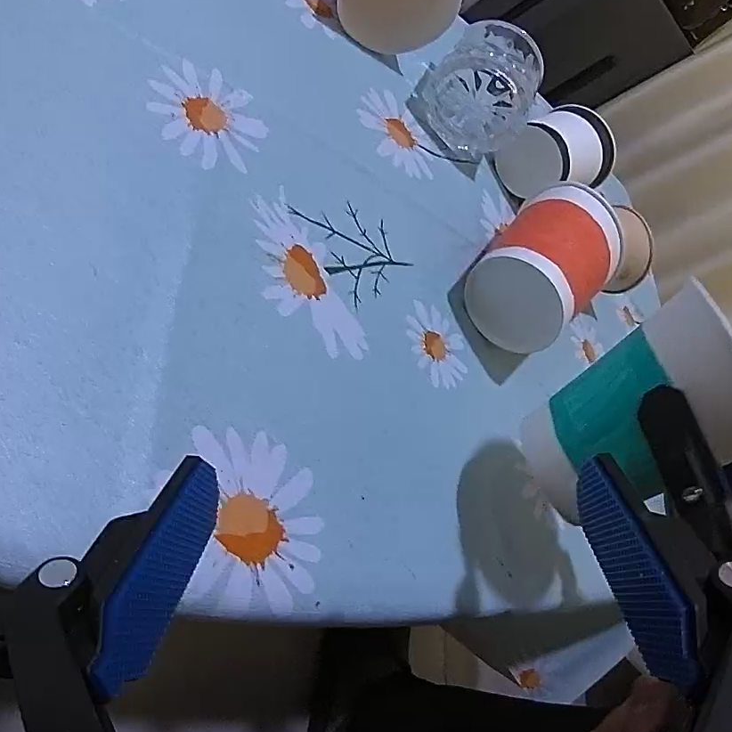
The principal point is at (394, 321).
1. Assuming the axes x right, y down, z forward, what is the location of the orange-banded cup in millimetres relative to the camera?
77, -33, 262
